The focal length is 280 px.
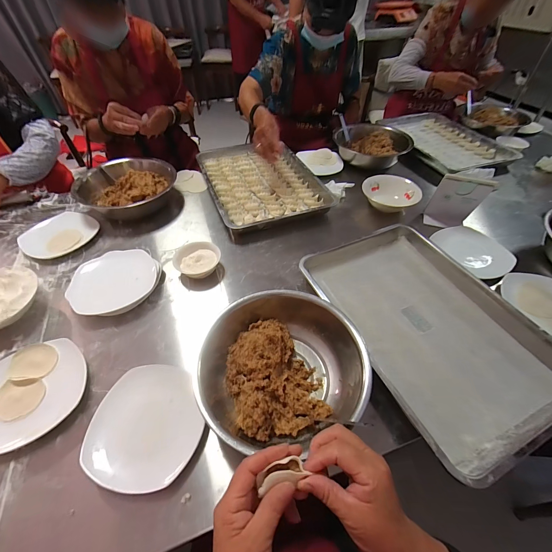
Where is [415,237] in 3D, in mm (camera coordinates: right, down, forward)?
(358, -99, 706)

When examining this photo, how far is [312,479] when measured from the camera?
10.27 inches

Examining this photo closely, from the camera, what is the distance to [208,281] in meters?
0.67

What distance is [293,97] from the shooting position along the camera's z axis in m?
1.08

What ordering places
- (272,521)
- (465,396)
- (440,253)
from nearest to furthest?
(272,521), (465,396), (440,253)

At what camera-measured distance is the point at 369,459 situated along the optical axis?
0.26m

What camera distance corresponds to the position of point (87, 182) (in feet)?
2.62

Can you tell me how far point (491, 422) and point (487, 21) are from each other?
1.51 m

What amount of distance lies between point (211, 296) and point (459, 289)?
1.860ft

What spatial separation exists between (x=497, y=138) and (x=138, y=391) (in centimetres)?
147.2

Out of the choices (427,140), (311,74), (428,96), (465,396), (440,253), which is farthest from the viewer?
(428,96)

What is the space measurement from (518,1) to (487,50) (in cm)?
102.8

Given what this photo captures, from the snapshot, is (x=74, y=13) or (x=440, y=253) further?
(x=74, y=13)

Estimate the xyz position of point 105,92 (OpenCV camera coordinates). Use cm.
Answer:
(-57.4, -61.8, 93.0)

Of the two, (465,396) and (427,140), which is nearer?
(465,396)

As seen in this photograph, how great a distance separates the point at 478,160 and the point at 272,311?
971 millimetres

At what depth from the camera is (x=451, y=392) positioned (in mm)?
488

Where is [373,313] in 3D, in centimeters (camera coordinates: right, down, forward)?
(21.4, 8.2, 60.4)

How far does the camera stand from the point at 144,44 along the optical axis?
0.91m

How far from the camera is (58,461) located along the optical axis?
0.42m

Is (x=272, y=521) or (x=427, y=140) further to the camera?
(x=427, y=140)

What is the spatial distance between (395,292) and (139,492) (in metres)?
0.60

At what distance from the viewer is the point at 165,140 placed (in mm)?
1067
